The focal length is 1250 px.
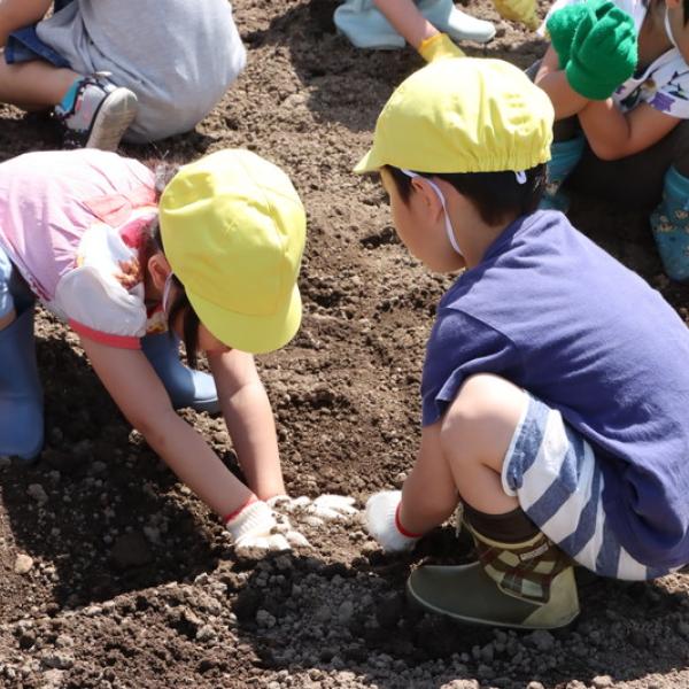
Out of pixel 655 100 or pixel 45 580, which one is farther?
pixel 655 100

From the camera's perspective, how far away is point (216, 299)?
2.36 metres

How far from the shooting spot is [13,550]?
2637 mm

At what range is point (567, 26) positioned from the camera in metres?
3.15

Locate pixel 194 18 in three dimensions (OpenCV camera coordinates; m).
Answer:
(-0.45, -0.98, 3.76)

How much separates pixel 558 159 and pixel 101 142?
4.32 feet

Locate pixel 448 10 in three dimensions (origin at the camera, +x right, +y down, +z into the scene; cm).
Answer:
(37, -118, 441)

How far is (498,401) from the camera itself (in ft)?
7.06

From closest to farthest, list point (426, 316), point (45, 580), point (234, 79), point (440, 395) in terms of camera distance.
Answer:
point (440, 395)
point (45, 580)
point (426, 316)
point (234, 79)

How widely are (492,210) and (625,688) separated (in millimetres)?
888

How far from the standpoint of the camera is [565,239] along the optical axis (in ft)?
7.52

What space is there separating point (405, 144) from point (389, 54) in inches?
85.0

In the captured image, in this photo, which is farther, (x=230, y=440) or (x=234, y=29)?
(x=234, y=29)

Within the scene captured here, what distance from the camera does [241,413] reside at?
9.23 ft

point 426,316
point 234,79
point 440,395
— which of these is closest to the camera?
point 440,395

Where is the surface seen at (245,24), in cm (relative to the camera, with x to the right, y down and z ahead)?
(-36, -115, 450)

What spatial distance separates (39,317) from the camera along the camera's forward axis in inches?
125

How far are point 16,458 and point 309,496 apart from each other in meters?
0.66

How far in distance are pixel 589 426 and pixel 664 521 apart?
21 cm

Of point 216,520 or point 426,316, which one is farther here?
point 426,316

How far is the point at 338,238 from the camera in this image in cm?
354

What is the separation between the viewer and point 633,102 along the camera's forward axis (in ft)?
11.4

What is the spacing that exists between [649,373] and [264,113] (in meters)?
2.19
